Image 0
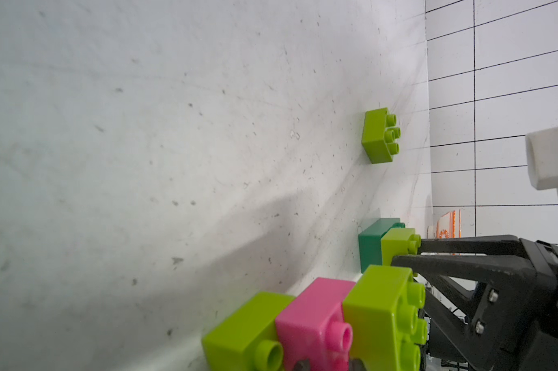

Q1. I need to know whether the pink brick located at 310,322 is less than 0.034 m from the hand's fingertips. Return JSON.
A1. {"estimate": true}

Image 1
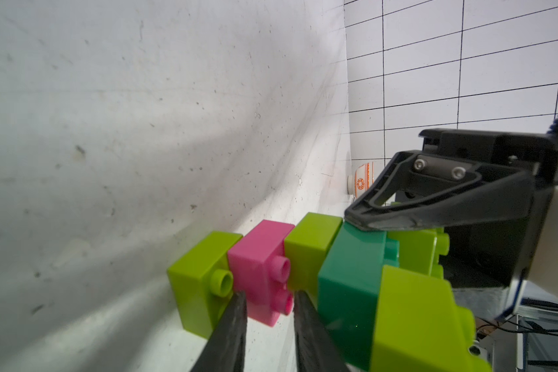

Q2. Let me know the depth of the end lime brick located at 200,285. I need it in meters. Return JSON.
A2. {"estimate_m": 0.083}

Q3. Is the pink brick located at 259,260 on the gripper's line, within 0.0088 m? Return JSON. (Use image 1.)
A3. {"estimate": false}

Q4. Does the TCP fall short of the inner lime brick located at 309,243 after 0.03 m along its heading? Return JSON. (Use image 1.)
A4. {"estimate": false}

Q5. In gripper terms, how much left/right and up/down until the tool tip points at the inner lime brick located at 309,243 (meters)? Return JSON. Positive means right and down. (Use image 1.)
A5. {"right_m": 0.023, "down_m": -0.019}

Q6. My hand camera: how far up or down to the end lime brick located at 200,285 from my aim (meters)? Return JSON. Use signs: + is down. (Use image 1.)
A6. {"down_m": -0.016}

